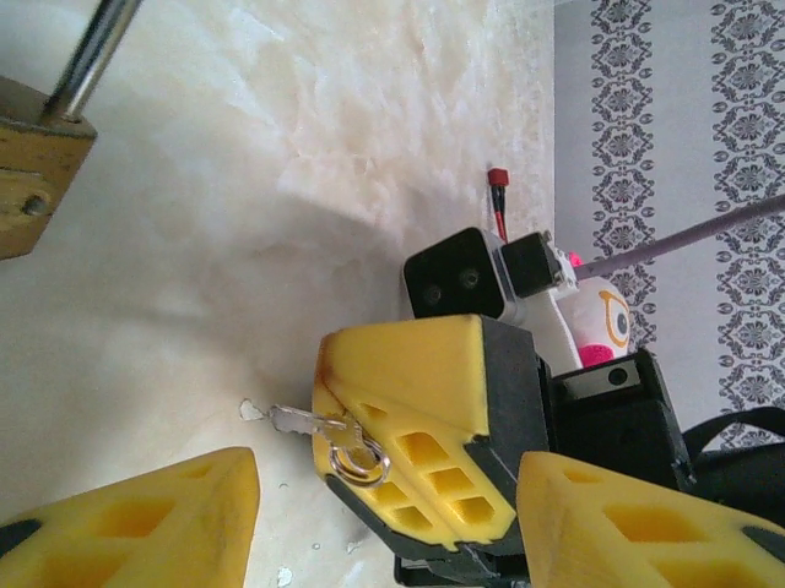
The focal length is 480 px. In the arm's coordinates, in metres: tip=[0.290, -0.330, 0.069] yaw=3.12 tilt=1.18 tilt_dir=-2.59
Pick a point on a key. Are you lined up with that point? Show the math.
Key: pixel (301, 423)
Where the gripper would land if it went straight down: (192, 443)
Gap right in the picture ≈ 0.018 m
Gap up in the picture ≈ 0.003 m
Picture right, in the arm's axes = (cos(yaw), sin(yaw)) = (cos(3.12), sin(3.12)) = (-1.000, 0.022)
Picture up, in the arm's axes = (-sin(yaw), cos(yaw)) = (-0.022, -1.000)
Move = gap right * picture right + gap up * picture up = 0.018 * (-1.000, 0.022) + 0.003 * (-0.022, -1.000) = (-0.018, -0.003) m
New position = tip + move = (0.290, -0.330) + (-0.018, -0.003) = (0.272, -0.333) m
Distance to move = sqrt((-0.018)^2 + (-0.003)^2) = 0.018 m
Lined up (within 0.02 m)? 0.018 < 0.02, so yes
